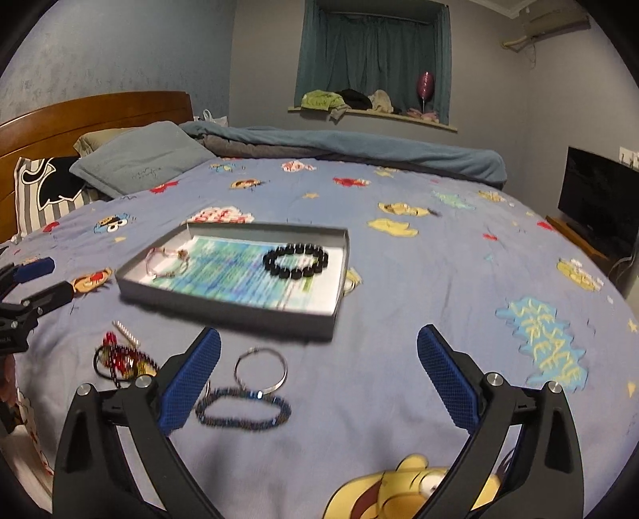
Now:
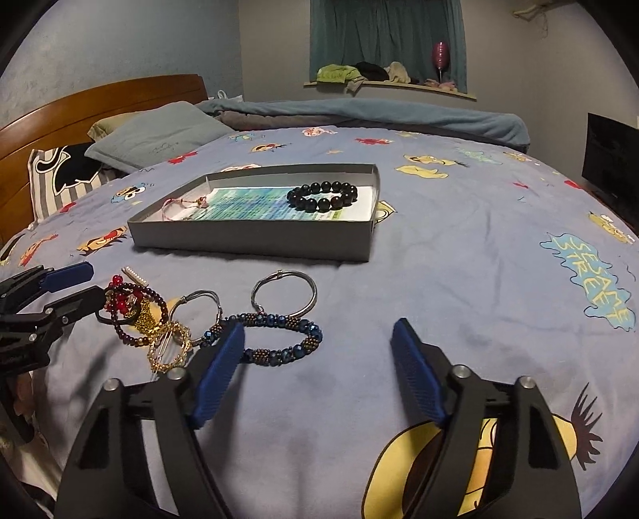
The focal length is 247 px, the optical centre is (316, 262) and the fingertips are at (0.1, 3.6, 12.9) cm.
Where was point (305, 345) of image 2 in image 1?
[279, 418]
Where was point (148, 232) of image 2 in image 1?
[136, 290]
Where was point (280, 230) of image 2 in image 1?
[255, 311]
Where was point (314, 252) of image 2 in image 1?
[285, 330]
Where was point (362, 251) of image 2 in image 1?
[326, 332]
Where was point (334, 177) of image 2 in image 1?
[307, 238]
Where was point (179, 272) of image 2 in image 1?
[169, 337]
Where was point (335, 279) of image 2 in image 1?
[303, 358]
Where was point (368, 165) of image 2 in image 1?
[340, 230]
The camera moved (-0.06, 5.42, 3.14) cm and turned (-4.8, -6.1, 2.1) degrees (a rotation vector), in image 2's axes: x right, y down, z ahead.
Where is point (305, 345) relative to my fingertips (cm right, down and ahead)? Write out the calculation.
Same point in image 1: (279, 418)
Lens distortion: too large to triangulate
Estimated depth ≈ 12.6 cm
Right of the camera ≈ -0.6 cm
Down from the camera ≈ 4.5 cm
From the fingertips = (right, down, depth) - fingertips = (-0.6, 4.5, 12.6) - (0.1, 3.6, 12.9) = (-0.7, 0.9, -0.3) cm
Is that point where the fingertips would close? yes
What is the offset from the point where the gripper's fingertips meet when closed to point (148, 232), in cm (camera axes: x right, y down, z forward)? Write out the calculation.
Same point in image 1: (136, 290)
Lens distortion: too large to triangulate
Estimated depth ≈ 23.3 cm
Right of the camera ≈ -19.2 cm
Down from the camera ≈ -3.3 cm
From the fingertips = (right, down, depth) - fingertips = (-19.2, -3.3, 23.3) - (0.1, 3.6, 12.9) = (-19.3, -6.9, 10.4) cm
Is that point where the fingertips would close? no
